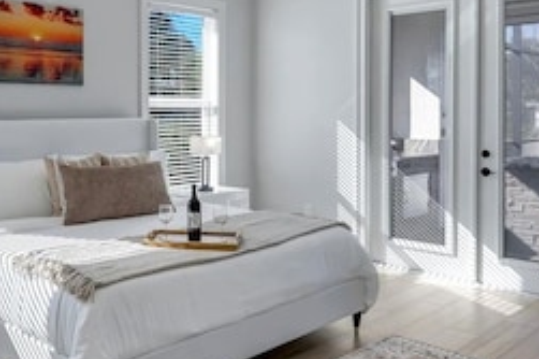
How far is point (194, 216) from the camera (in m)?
3.188
